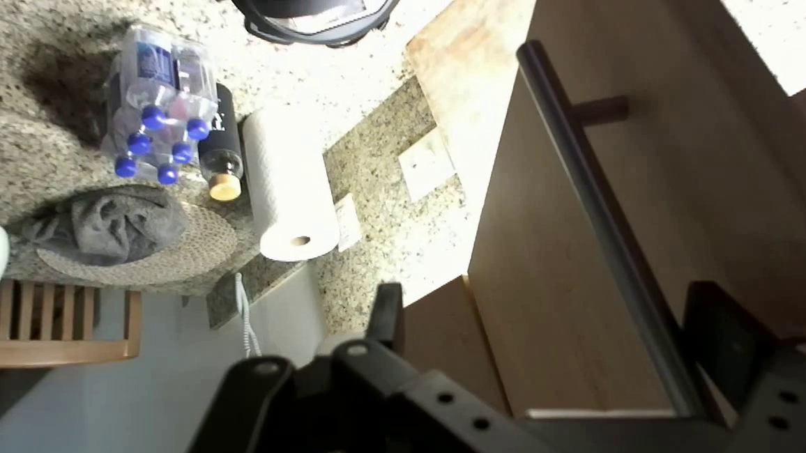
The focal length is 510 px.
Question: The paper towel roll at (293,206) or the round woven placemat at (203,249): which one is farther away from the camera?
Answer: round woven placemat

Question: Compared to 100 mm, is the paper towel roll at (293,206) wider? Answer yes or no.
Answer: Yes

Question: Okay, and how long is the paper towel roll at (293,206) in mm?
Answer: 322

